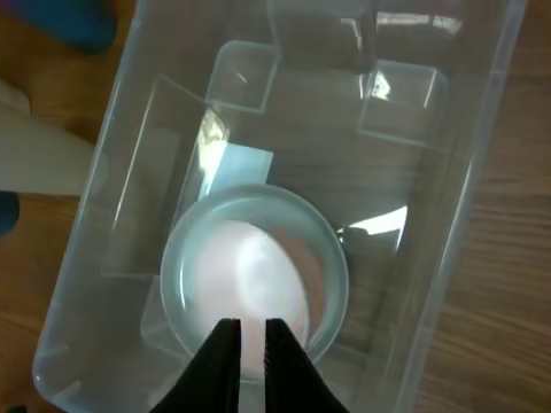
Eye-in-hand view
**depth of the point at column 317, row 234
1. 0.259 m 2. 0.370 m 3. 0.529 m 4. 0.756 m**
2

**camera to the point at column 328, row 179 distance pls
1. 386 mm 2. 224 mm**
1

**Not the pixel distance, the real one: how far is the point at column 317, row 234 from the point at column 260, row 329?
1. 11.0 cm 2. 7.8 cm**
1

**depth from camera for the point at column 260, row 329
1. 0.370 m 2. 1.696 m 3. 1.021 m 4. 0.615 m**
1

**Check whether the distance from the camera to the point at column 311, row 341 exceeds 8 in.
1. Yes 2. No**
1

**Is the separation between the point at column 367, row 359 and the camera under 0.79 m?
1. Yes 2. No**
1

